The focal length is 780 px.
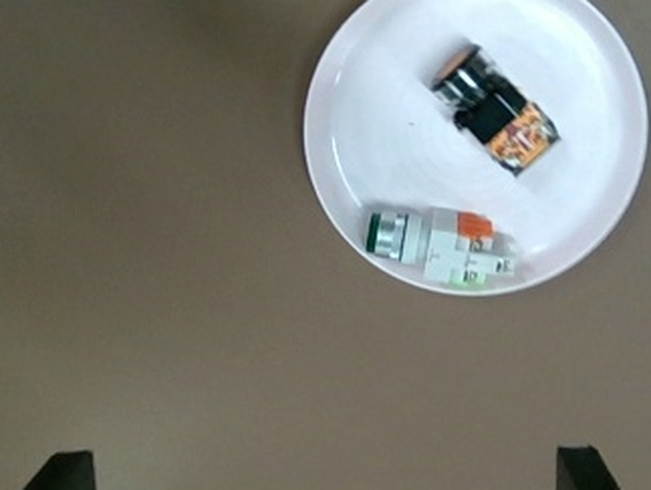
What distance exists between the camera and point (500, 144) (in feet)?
1.313

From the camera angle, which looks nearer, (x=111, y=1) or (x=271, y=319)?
(x=111, y=1)

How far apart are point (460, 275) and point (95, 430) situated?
26.8 cm

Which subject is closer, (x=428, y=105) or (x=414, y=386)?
(x=428, y=105)

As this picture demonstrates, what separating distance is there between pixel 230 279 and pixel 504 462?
20.8 cm

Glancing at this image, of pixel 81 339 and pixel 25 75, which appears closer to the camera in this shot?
pixel 25 75

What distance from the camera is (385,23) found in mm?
408

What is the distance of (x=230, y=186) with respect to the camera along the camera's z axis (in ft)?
1.508

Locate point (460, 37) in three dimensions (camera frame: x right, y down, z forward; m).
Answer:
(0.073, -0.112, 0.408)

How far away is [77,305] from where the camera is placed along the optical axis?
0.501 metres

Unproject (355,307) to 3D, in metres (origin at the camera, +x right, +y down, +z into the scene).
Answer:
(0.019, 0.037, 0.476)

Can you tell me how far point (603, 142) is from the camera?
416mm

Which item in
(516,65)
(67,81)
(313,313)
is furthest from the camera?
(313,313)

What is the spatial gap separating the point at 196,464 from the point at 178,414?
0.039 meters

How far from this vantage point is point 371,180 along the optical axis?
0.444 m

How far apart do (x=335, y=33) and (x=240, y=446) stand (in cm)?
27.2

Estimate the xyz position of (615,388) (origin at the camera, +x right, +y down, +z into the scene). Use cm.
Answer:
(17.7, 8.7, 47.2)

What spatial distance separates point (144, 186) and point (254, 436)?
17.7 centimetres

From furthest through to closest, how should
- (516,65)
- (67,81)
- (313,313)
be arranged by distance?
(313,313)
(67,81)
(516,65)

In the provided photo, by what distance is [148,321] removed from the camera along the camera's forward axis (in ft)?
1.634

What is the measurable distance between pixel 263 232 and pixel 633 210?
215mm

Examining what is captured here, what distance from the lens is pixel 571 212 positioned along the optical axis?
1.419ft

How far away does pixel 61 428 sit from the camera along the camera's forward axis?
1.755 feet
